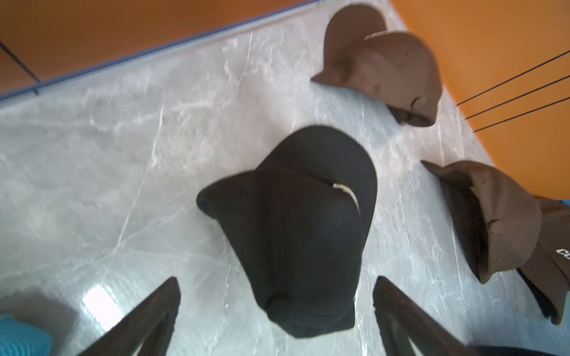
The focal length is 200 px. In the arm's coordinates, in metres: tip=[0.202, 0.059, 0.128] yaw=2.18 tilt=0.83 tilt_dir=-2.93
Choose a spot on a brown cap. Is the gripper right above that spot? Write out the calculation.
Brown cap: at (384, 64)
Where the gripper would land: (232, 260)
Offset right in the image ≈ 0.150 m
Offset up in the image ≈ 0.204 m
Image right, in the arm's axes = (cos(yaw), sin(yaw)) = (cos(2.18), sin(2.18)) = (-0.572, 0.820)
Image up, in the arm's axes = (-sin(yaw), cos(yaw)) = (-0.820, -0.572)
Move = offset right × image right + offset up × image up = 0.150 × (-0.572, 0.820) + 0.204 × (-0.820, -0.572) = (-0.253, 0.006) m
Target = tip + move = (0.202, 0.059) + (-0.253, 0.006) = (-0.051, 0.065) m
Length of the move = √((-0.253)² + 0.006²) = 0.253 m
Lined up (within 0.02 m)? 0.253 ≥ 0.02, so no
